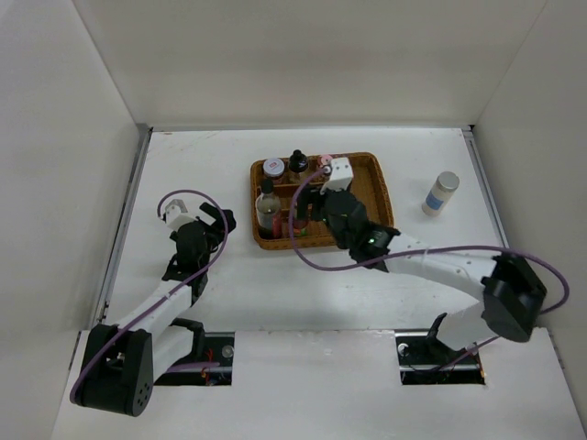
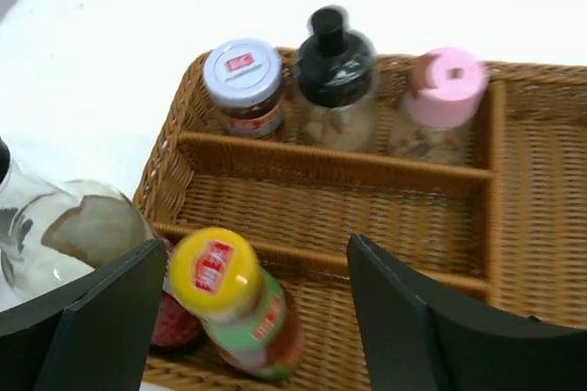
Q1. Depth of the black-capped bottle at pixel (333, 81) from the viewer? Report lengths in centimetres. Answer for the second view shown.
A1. 28.6 cm

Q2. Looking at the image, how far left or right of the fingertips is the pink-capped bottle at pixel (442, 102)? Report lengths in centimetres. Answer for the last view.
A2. 12.0 cm to the right

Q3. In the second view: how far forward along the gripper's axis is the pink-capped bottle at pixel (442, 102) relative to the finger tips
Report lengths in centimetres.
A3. 13.6 cm

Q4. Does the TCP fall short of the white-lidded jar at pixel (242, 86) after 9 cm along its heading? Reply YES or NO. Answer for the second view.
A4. YES

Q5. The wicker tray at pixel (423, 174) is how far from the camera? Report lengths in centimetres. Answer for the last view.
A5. 31.4 cm

